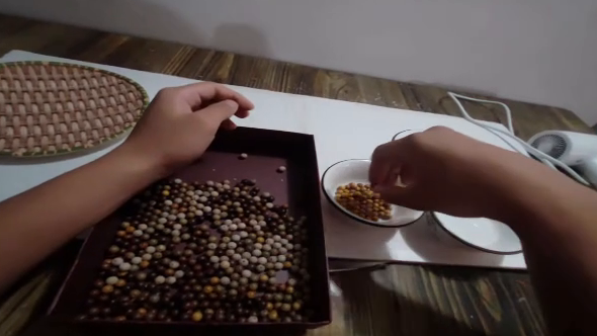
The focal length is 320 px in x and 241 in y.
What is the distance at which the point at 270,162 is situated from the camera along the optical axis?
380 mm

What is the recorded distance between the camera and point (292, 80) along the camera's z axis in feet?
1.883

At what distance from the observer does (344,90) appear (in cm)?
58.4

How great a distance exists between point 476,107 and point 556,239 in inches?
21.56

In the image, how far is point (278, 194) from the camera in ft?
1.113

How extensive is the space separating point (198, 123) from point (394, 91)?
47.7 cm

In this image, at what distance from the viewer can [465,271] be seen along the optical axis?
0.332 meters

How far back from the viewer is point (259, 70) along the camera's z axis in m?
0.579

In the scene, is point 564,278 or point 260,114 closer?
point 564,278

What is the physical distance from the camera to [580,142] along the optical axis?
18.88 inches

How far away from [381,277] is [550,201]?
6.95 inches

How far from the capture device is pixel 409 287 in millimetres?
303

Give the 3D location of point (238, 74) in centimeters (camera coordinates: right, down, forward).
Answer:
(-10.4, -21.5, 55.6)

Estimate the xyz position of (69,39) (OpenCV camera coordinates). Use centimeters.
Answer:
(-38.0, -28.1, 52.5)

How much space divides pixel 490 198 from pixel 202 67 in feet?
1.690

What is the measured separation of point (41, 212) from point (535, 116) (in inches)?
32.20

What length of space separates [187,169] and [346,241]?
197mm

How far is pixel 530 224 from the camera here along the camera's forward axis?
19.6cm

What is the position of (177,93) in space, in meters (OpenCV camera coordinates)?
(-0.099, -0.080, 0.258)
